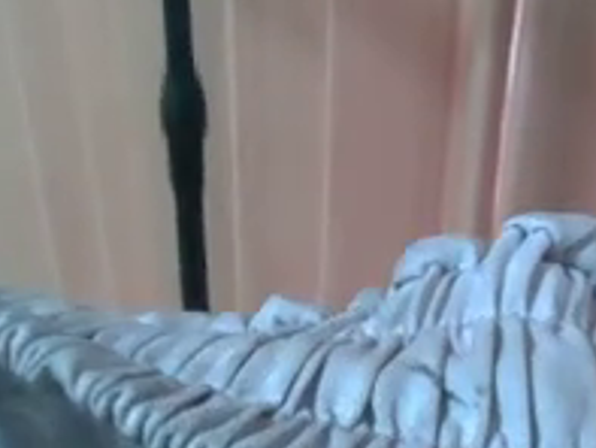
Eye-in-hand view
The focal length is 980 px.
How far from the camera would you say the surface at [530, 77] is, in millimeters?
The depth is 814 mm.
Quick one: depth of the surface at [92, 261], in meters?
Estimated at 1.465 m.
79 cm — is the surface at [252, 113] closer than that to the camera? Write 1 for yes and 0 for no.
0
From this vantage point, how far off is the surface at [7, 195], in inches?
61.5 in.
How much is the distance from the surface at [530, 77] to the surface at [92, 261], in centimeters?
I'd say 82.5 cm.
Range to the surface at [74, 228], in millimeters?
I'd estimate 1464 mm.
